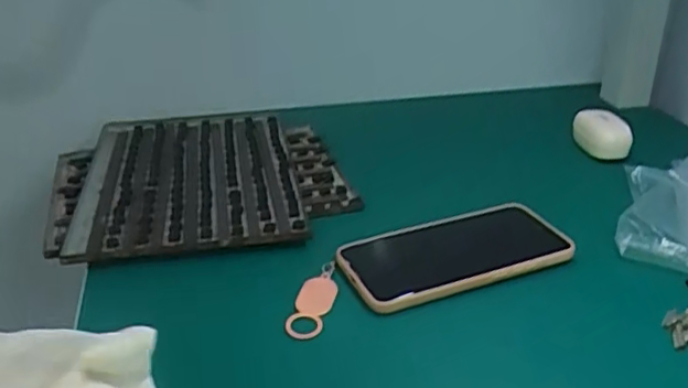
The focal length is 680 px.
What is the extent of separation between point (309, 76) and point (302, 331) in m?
0.310

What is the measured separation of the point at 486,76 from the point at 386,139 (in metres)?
0.417

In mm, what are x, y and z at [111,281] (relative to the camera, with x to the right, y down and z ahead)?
(-164, 62, 478)

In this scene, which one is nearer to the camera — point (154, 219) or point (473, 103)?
point (154, 219)

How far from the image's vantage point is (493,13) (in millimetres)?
946

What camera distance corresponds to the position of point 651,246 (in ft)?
1.623

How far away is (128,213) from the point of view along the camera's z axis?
1.741 ft

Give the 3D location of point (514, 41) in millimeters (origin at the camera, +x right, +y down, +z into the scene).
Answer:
(259, -232, 1027)

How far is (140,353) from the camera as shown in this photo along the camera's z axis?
0.839ft

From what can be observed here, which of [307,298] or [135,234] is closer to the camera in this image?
[307,298]

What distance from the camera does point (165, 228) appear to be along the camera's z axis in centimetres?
50.7

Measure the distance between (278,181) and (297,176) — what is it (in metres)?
0.020

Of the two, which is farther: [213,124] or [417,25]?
[417,25]

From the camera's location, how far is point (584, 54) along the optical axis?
45.74 inches

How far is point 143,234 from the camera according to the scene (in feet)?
1.667

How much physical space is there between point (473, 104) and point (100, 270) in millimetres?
470

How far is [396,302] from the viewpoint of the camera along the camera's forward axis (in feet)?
1.445

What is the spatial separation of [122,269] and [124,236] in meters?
0.038

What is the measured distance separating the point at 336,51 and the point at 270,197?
0.196m

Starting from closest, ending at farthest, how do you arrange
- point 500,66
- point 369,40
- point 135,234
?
point 135,234
point 369,40
point 500,66

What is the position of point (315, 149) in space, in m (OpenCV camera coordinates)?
(-0.027, -0.043, 0.651)

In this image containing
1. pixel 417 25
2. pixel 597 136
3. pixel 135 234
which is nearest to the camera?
pixel 135 234

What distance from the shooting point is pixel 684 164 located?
1.829ft
